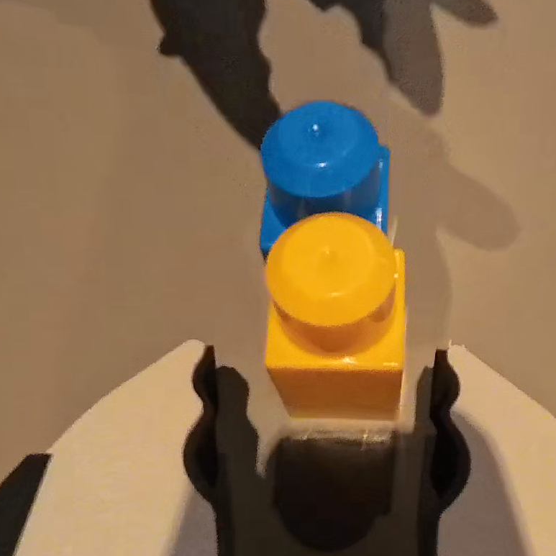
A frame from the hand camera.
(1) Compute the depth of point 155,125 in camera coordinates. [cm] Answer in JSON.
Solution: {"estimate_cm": 23.0}
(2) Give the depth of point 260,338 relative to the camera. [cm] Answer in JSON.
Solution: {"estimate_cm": 17.6}
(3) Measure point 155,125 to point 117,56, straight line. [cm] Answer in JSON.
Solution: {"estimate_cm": 4.1}
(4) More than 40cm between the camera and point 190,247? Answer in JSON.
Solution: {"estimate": false}
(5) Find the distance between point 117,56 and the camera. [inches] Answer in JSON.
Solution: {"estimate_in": 9.9}
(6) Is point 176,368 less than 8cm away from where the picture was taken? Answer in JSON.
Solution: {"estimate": false}
